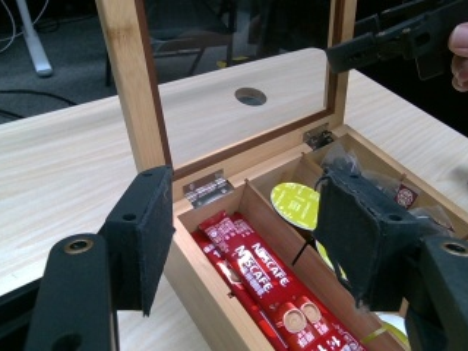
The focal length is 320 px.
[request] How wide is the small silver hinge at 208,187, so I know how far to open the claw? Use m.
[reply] 0.018 m
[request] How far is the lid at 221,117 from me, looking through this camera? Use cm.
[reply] 24.8 cm
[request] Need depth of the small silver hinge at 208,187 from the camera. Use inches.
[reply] 9.9 in
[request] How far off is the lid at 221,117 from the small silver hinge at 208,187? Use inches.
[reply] 2.2 in
